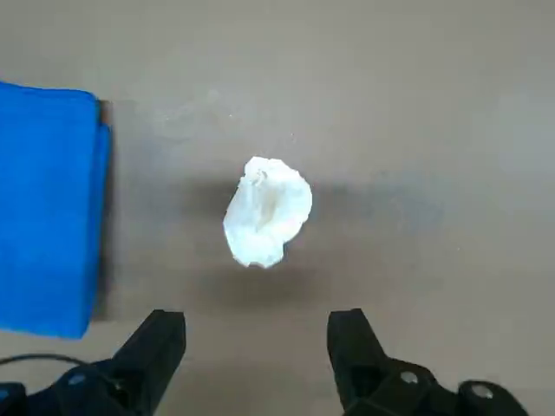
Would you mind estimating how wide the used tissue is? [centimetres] 6
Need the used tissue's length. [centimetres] 8
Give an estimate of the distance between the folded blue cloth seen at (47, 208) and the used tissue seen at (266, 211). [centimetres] 16
